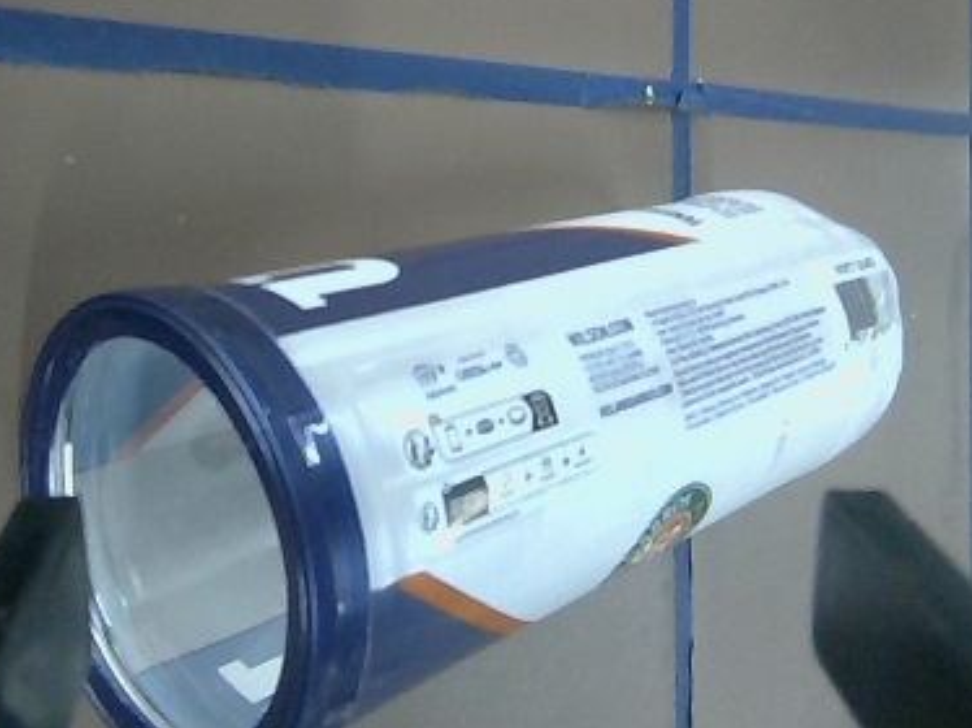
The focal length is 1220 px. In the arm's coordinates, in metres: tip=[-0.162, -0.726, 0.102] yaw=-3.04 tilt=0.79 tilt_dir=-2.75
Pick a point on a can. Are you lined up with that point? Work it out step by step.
Can: pixel (354, 466)
Going straight down, the gripper lands at: (364, 502)
Offset right in the picture ≈ 0.000 m
Offset up in the picture ≈ 0.005 m
Picture right, in the arm's axes = (cos(yaw), sin(yaw)) = (cos(-3.04), sin(-3.04)) = (-0.995, -0.101)
Picture up, in the arm's axes = (-sin(yaw), cos(yaw)) = (0.101, -0.995)
Move = offset right × picture right + offset up × picture up = 0.000 × (-0.995, -0.101) + 0.005 × (0.101, -0.995) = (0.001, -0.005) m
New position = tip + move = (-0.162, -0.726) + (0.001, -0.005) = (-0.161, -0.731) m
Distance to move = √(0.001² + (-0.005)²) = 0.005 m
Lined up (within 0.02 m)? 0.005 < 0.02, so yes
